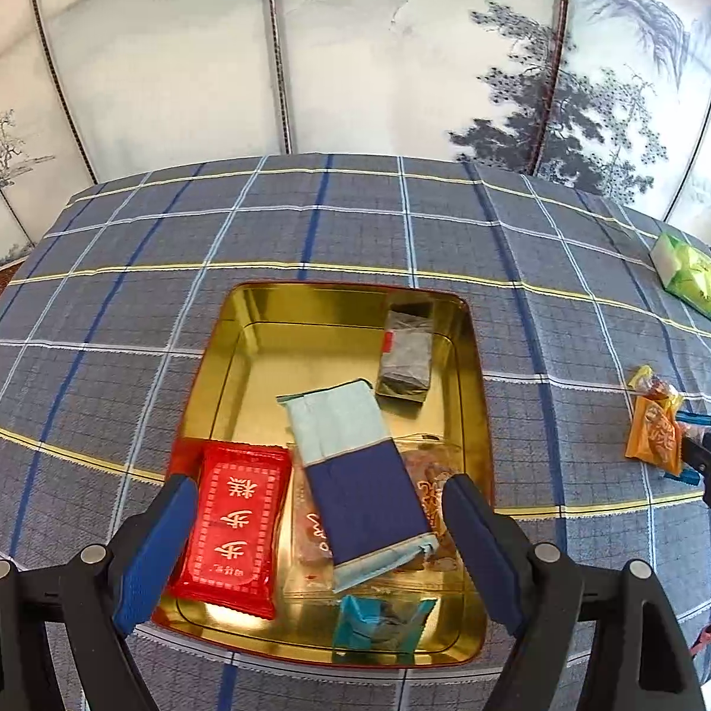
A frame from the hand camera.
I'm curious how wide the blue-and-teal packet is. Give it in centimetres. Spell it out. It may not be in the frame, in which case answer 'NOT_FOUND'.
five centimetres

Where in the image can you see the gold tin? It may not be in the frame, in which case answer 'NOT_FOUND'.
(228, 358)

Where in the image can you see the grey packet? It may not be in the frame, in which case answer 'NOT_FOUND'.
(406, 352)

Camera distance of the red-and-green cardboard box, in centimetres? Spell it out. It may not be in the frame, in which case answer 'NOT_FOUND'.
NOT_FOUND

